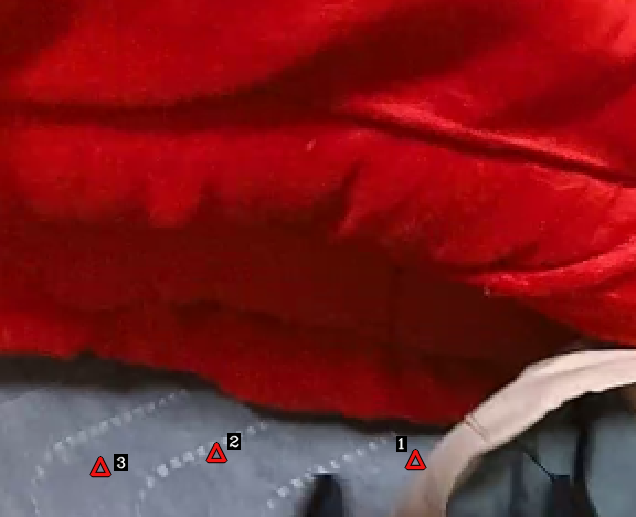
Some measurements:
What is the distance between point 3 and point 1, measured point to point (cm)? 12.9 cm
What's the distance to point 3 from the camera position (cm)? 21.7 cm
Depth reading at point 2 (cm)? 22.1 cm
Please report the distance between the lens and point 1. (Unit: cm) 21.6 cm
